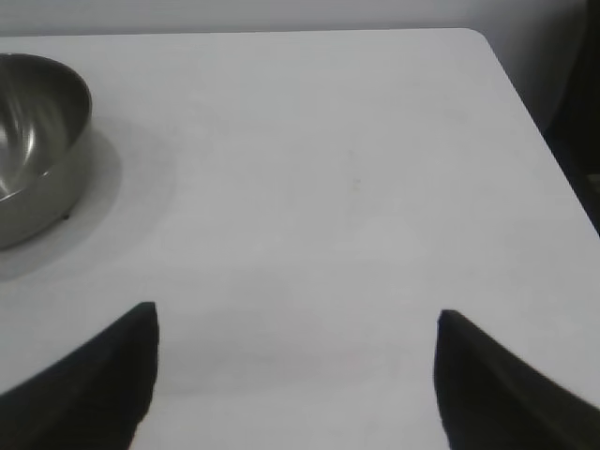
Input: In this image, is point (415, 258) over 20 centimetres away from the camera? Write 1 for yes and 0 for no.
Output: 1
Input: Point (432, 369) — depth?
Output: 11.2 centimetres, roughly.
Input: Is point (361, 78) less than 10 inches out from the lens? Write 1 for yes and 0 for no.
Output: 0
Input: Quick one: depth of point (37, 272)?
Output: 40.7 centimetres, roughly.
